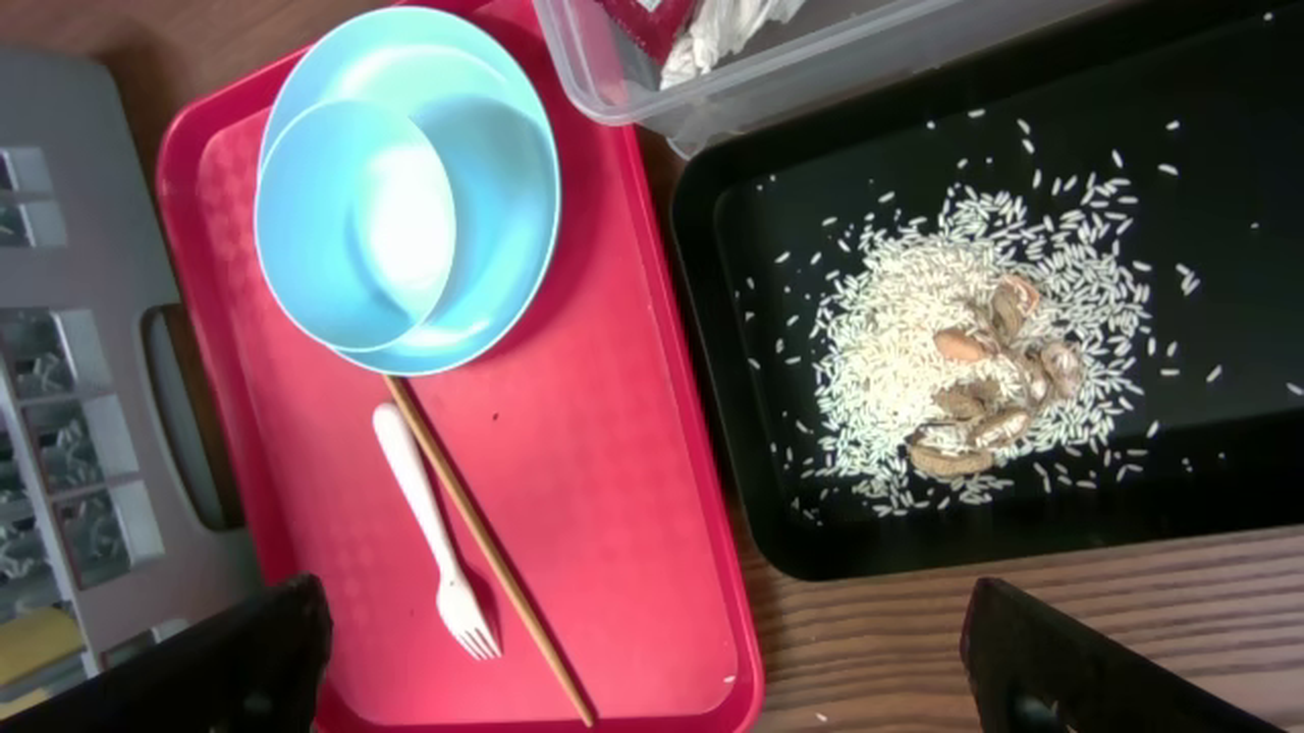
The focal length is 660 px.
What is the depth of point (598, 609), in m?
0.354
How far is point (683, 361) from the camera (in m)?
0.309
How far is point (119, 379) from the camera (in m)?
0.379
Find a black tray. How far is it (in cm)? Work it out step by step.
Pixel: (1192, 62)
Opposite edges: (980, 58), (1040, 551)
Size in pixels = √((1040 - 980)² + (551 - 58)²) = 497 px
Physical size ≈ 19.1 cm
Distance from the camera = focal length × physical size / size in pixels = 660 × 19.1 / 497 = 25.4 cm
